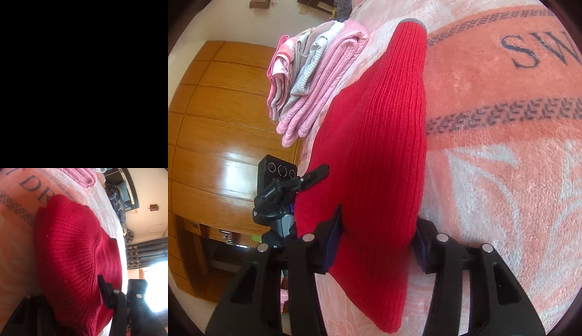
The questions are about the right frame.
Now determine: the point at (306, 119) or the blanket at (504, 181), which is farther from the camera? The point at (306, 119).
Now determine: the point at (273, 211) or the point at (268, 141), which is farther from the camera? The point at (268, 141).
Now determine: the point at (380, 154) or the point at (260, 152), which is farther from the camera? The point at (260, 152).
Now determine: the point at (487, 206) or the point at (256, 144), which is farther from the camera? The point at (256, 144).
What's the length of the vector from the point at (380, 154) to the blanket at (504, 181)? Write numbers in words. Seven centimetres.
